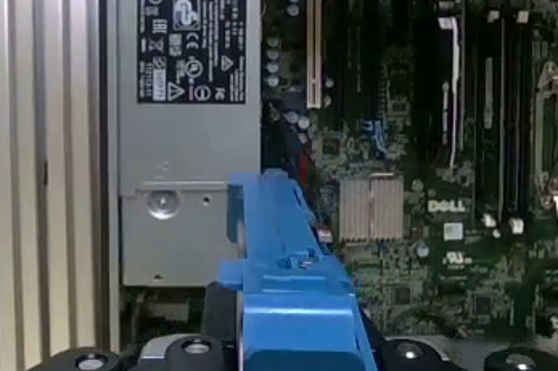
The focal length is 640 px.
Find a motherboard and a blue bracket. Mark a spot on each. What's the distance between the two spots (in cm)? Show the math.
Motherboard: pixel (489, 90), depth ≈ 44.4 cm
Blue bracket: pixel (303, 331), depth ≈ 10.9 cm
Difference across the image ≈ 17.8 cm
Depth difference = 44.4 - 10.9 = 33.5 cm
Total distance = sqrt(difference across the image^2 + depth difference^2) = sqrt(17.8^2 + 33.5^2) = 37.9 cm
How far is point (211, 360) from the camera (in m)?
0.110
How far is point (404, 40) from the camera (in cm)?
44.6
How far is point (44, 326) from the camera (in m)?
0.480
